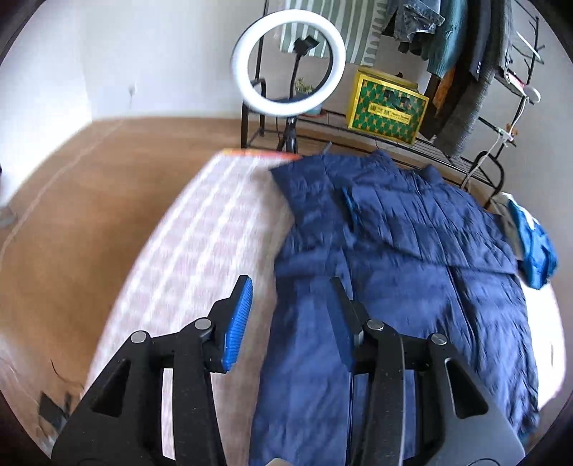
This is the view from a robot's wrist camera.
how far away is point (437,283) from the camera in this shot
[centimeters] -> Close to 27.9cm.
how far away is point (154,333) from the camera in this shot
[centimeters] -> Close to 22.6cm.
how far away is point (205,162) from the camera in this shot
[centimeters] -> Close to 102.9cm.
how far away is point (273,129) from the camera in this shot
[centimeters] -> Close to 127.5cm.
how far away is point (461,199) from the camera in this shot
[centimeters] -> Close to 44.8cm.
how far away is point (175,69) from the camera in this shot
[centimeters] -> Close to 113.2cm.
How far is point (283,403) from me, looking through this camera, in centimeters? -> About 16.4cm from the camera.
need distance point (154,333) to point (175,69)
[centimeters] -> About 167.9cm.
